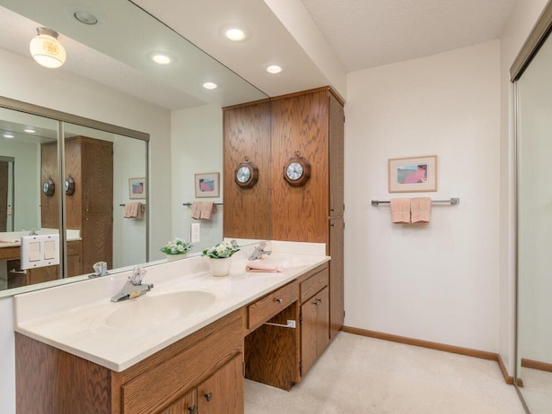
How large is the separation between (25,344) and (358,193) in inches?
101

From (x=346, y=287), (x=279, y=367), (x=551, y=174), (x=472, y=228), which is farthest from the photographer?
(x=346, y=287)

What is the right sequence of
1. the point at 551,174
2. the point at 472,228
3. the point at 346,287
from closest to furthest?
the point at 551,174, the point at 472,228, the point at 346,287

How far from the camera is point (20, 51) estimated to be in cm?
111

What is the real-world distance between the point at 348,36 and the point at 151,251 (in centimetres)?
215

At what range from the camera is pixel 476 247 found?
2.46m

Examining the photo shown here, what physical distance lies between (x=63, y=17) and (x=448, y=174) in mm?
2786

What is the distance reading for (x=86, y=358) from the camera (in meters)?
0.86

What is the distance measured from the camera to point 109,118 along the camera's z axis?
1.46m

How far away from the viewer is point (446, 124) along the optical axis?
2.53 meters

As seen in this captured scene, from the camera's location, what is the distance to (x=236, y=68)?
2148 millimetres

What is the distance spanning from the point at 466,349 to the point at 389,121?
2091 mm

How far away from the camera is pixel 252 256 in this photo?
238cm

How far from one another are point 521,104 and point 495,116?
43cm

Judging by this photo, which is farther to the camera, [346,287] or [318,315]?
[346,287]

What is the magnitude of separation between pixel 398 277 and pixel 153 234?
7.15 feet

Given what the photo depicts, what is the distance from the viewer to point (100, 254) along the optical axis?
4.56 ft

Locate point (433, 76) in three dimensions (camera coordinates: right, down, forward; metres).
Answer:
(1.39, -1.15, 2.58)

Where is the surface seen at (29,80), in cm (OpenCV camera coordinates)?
(-98, -50, 114)

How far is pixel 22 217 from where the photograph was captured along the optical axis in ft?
3.70

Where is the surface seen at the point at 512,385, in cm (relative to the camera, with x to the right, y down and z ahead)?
(167, 126, 209)

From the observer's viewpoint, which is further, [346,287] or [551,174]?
[346,287]

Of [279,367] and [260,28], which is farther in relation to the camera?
[279,367]
